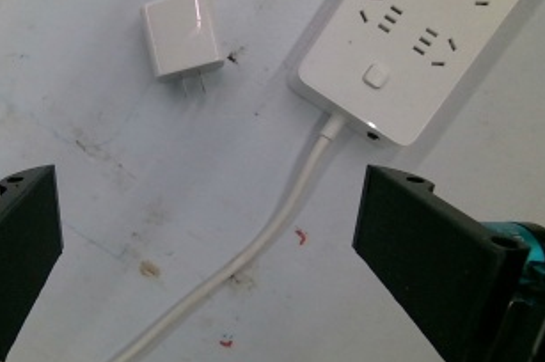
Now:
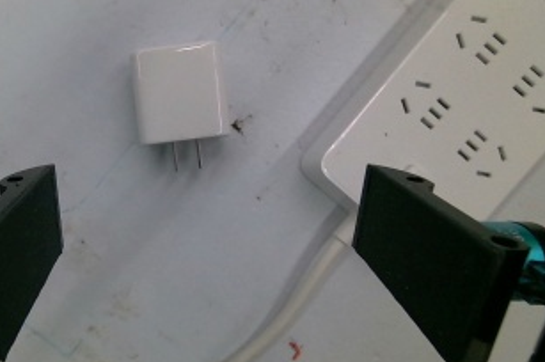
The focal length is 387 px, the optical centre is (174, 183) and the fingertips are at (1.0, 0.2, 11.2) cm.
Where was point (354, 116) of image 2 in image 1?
[322, 31]
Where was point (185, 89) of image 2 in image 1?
[185, 29]
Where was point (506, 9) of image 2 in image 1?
out of view
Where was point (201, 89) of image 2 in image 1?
[197, 27]
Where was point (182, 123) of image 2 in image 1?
[185, 56]
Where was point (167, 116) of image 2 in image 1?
[173, 52]
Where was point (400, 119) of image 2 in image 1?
[360, 28]
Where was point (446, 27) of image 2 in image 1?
out of view
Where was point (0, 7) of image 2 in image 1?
out of view
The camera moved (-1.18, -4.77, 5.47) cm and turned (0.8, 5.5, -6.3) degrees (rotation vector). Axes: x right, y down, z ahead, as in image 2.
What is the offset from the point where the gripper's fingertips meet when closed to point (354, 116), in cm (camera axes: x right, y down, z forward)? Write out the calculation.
In image 1: (322, 31)
Lens distortion: small
Without the rotation = (322, 31) rotated by (-0.8, -5.5, 6.3) degrees = (295, 57)
Disparity in x = 295 - 354 = -59 px
Pixels from centre = 295 - 174 = 121 px
Depth = (focal length × move right - pixels from centre × move ahead) / disparity = (387 × (-1.18) - 121 × 5.47) / (-59) = (-456.66 - 661.87) / (-59) = -1118.53 / (-59) = 19.0 cm
Right of the camera = (x - centre x) × depth / focal length = (354 - 174) × 19.0 / 387 = 8.8 cm
Down from the camera = (y - centre y) × depth / focal length = (116 - 183) × 19.0 / 387 = -3.3 cm
From the fingertips = (right, down, depth) - fingertips = (8.8, -3.3, 19.0) - (1.0, 0.2, 11.2) = (7.8, -3.5, 7.8) cm
Would the fingertips close on that exact spot? no
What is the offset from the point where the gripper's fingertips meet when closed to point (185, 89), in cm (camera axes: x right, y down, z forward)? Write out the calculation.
In image 1: (185, 29)
Lens distortion: small
Without the rotation = (185, 29) rotated by (-0.8, -5.5, 6.3) degrees = (164, 35)
Disparity in y = 35 - 89 = -54 px
Pixels from centre = 35 - 183 = -148 px
Depth = (focal length × move down - pixels from centre × move ahead) / disparity = (387 × (-4.77) - (-148) × 5.47) / (-54) = (-1845.99 - (-809.56)) / (-54) = -1036.43 / (-54) = 19.2 cm
Right of the camera = (x - centre x) × depth / focal length = (185 - 174) × 19.2 / 387 = 0.5 cm
Down from the camera = (y - centre y) × depth / focal length = (89 - 183) × 19.2 / 387 = -4.7 cm
From the fingertips = (right, down, depth) - fingertips = (0.5, -4.7, 19.2) - (1.0, 0.2, 11.2) = (-0.5, -4.9, 8.0) cm
Would the fingertips close on that exact spot? no
